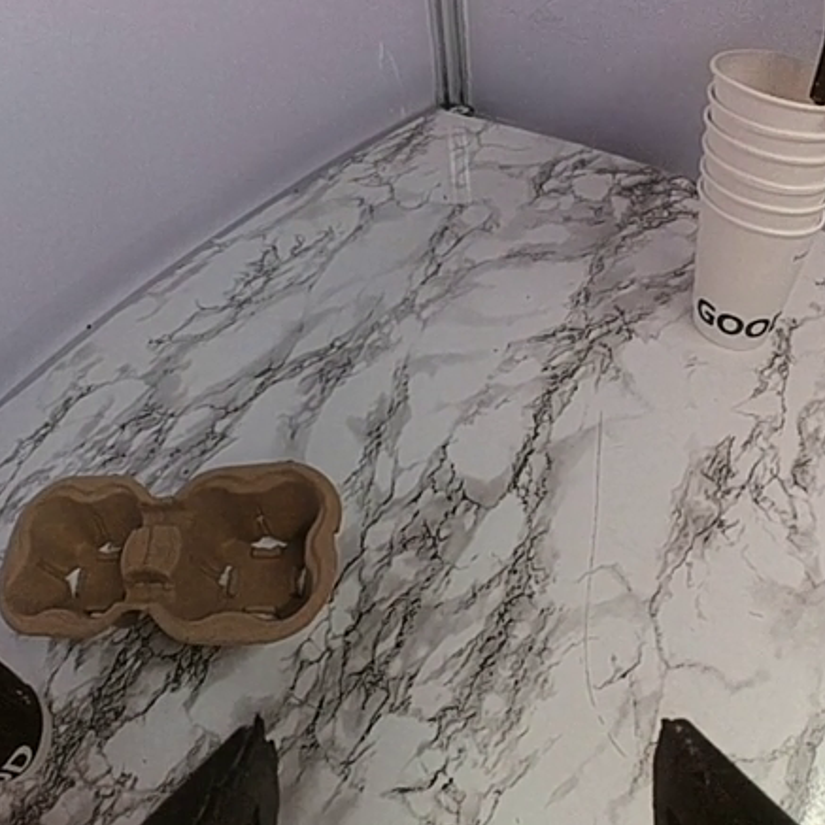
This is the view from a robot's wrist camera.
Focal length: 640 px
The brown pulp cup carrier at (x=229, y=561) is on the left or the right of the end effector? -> Left.
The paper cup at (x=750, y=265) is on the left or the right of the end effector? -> Right.
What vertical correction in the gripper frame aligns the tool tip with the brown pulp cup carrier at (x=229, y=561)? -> Down: 129 mm.
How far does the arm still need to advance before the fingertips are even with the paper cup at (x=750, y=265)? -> Approx. 312 mm.
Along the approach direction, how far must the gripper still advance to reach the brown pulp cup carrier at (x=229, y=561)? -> Approx. 223 mm.
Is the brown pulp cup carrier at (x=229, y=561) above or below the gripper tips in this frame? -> Above.
